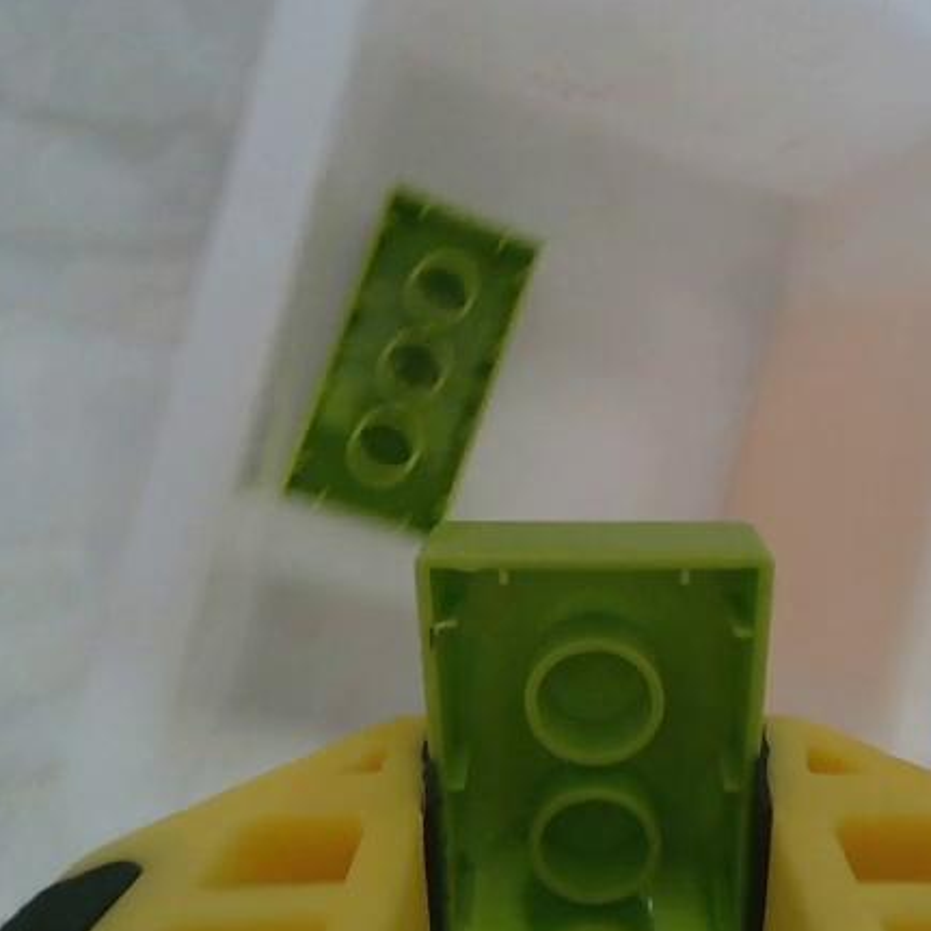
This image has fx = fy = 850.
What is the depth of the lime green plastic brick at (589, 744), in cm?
7.5
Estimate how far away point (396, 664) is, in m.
0.19
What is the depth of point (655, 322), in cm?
19.9
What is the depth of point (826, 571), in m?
0.17
